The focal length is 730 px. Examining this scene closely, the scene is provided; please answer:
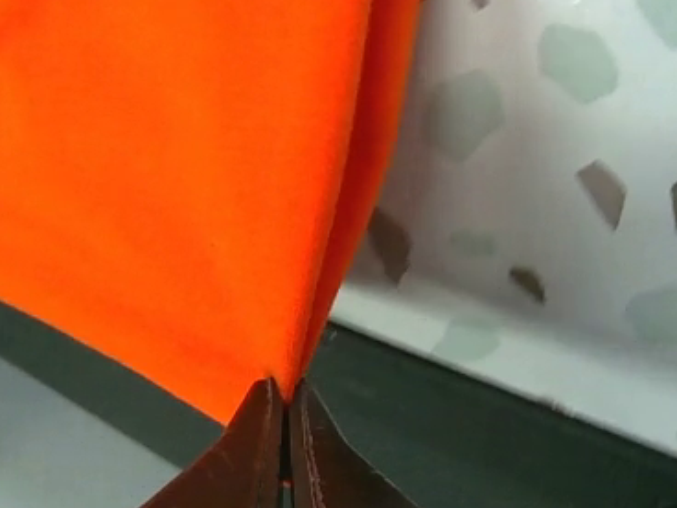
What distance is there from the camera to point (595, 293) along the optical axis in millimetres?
153

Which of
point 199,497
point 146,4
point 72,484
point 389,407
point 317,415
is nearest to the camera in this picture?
point 199,497

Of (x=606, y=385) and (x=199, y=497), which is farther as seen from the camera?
(x=606, y=385)

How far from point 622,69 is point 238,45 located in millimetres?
76

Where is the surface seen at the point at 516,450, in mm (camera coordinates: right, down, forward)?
(46, 50, 186)

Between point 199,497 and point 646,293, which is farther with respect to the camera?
point 646,293

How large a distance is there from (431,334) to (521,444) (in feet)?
0.118

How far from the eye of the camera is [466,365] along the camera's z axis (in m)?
0.185

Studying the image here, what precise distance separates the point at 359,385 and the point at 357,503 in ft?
0.434

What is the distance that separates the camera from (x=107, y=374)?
0.302m

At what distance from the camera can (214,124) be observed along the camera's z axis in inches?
6.53

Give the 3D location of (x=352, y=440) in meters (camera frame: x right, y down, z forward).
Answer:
(0.004, 0.059, 0.226)

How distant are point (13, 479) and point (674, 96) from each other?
0.488 meters

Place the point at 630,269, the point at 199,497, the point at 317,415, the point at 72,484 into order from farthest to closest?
1. the point at 72,484
2. the point at 630,269
3. the point at 317,415
4. the point at 199,497

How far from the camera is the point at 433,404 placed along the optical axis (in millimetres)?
196

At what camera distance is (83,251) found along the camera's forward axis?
0.662 ft

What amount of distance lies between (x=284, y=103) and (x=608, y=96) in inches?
2.45

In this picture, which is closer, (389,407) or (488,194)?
(488,194)

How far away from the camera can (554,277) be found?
157 millimetres

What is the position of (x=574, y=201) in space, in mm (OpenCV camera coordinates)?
(46, -10, 146)

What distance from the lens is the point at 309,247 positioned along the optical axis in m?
0.152

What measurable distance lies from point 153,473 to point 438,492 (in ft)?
0.545

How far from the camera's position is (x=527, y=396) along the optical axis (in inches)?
7.04
